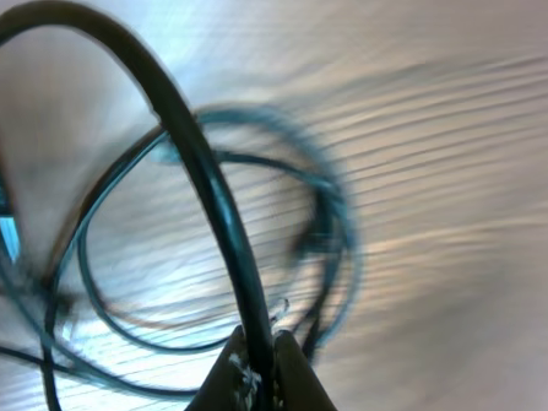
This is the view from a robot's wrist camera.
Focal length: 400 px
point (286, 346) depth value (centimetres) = 8.1
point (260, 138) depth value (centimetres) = 21.5
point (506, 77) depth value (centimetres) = 27.1
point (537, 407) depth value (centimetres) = 42.7
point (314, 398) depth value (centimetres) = 6.2
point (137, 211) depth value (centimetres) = 20.1
